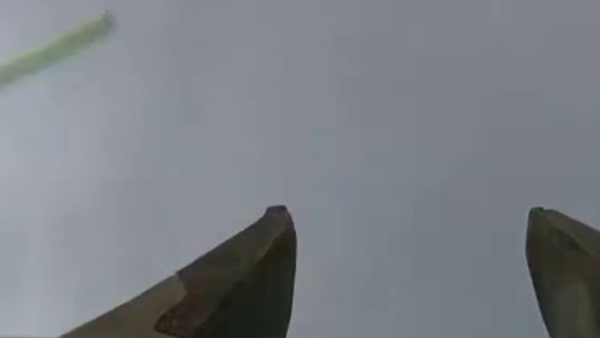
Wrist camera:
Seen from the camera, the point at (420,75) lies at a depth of 20.6 centimeters.
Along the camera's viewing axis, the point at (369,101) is 21.3 centimeters out.
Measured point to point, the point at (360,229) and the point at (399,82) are 6.1 centimeters apart.
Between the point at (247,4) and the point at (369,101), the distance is 7.7 centimeters.
